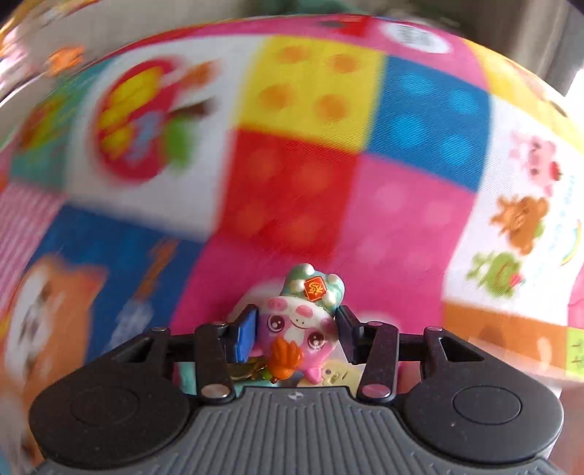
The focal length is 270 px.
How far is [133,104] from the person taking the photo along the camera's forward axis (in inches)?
7.60

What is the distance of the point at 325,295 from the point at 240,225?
103mm

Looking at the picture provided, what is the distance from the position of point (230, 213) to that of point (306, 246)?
65 mm

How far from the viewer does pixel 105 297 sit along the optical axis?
0.173m

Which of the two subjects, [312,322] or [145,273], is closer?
[312,322]

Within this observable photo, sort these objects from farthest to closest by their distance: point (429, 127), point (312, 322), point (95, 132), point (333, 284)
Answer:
point (95, 132) → point (429, 127) → point (333, 284) → point (312, 322)

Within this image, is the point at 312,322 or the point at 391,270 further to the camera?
the point at 391,270

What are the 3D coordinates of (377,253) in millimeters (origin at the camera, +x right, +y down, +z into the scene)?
(63, 4, 208)

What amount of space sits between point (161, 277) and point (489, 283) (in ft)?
0.926

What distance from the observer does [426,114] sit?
17.0 cm

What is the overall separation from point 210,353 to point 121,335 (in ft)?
0.443

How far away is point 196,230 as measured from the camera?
215mm

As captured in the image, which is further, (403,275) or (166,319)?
(403,275)

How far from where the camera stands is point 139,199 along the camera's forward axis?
21.3 cm

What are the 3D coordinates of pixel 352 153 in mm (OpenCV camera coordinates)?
(39, -68, 185)

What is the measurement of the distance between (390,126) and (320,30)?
11.3 cm

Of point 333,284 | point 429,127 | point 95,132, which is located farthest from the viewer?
point 95,132

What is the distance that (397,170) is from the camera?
18.4 centimetres

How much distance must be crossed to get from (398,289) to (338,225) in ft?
0.225

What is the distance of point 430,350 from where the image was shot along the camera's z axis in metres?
0.074

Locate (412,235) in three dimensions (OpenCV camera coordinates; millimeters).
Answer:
(89, -10, 199)

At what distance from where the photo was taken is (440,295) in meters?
0.203

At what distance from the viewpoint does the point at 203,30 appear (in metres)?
0.199
